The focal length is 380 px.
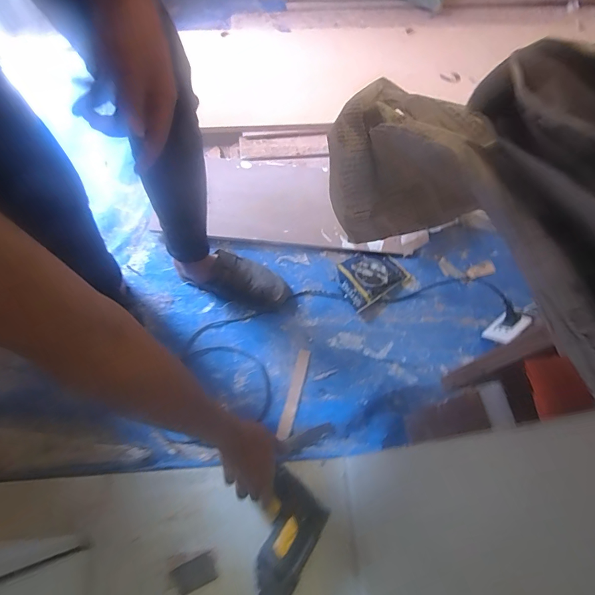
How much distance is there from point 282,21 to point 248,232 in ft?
2.919

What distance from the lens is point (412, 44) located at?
133.9 cm

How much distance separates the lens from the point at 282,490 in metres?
0.637

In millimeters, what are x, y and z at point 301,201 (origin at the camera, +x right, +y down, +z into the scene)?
(11, -277, 1074)

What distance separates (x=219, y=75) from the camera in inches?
52.16

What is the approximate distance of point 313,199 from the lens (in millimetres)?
1072

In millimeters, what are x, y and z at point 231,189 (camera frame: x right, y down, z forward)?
(-187, -305, 1051)

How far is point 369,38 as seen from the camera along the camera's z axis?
4.499ft

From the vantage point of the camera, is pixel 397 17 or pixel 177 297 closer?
pixel 177 297

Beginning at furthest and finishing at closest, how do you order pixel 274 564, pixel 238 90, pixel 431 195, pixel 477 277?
pixel 238 90 → pixel 477 277 → pixel 274 564 → pixel 431 195

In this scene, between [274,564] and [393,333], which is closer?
[274,564]

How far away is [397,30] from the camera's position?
1352mm

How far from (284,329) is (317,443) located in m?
0.265

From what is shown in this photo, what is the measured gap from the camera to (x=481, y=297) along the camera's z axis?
37.45 inches

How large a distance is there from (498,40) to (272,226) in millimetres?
1081

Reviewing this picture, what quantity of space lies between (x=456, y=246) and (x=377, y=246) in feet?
0.727

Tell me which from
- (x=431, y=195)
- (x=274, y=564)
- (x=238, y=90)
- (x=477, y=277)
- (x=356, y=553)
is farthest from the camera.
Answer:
(x=238, y=90)

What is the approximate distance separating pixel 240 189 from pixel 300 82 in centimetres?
60.7

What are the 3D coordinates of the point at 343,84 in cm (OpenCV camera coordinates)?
(16.8, -78.1, 137.1)

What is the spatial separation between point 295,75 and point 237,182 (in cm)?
60.3

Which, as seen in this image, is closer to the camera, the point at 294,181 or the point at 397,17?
the point at 294,181

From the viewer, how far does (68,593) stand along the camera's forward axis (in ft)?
1.901

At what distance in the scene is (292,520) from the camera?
1.921ft
